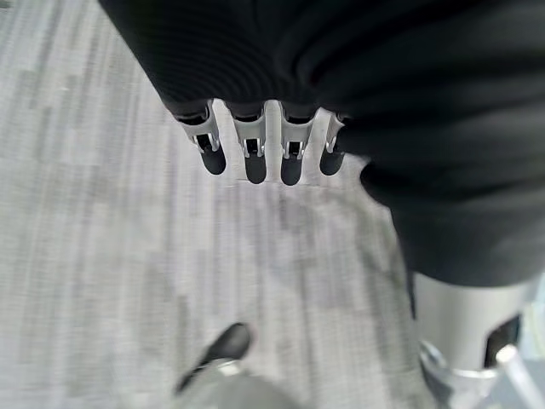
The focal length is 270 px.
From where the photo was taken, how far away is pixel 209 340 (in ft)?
1.715

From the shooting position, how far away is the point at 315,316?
58.1cm

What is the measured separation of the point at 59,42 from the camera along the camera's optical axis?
0.608 m

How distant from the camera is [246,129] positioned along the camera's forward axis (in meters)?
0.142

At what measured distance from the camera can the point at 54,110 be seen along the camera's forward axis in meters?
0.571

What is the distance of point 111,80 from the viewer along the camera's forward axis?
2.022 ft

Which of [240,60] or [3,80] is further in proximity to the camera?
[3,80]

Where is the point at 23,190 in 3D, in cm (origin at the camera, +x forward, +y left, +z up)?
(52.0, 49.5, 5.6)

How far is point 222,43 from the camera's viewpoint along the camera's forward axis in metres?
0.061

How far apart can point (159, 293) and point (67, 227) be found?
21.9cm

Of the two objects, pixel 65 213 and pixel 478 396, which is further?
pixel 65 213

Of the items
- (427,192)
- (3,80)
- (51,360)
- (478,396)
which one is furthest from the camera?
(3,80)

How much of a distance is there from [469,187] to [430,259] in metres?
0.024

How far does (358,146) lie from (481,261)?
0.039m

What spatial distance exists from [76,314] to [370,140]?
1.987 ft

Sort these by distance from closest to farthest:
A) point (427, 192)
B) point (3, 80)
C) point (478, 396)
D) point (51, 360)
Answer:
point (427, 192) < point (478, 396) < point (51, 360) < point (3, 80)

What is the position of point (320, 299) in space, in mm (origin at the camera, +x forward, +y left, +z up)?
(593, -94, -178)

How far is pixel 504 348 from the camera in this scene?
88 mm

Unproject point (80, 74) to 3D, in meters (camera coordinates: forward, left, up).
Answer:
(0.602, 0.444, 0.325)

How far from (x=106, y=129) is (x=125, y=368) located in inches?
19.16

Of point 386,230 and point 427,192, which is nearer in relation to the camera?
point 427,192

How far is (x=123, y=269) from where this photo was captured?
0.524 m

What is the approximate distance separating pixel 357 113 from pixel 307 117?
0.063 meters
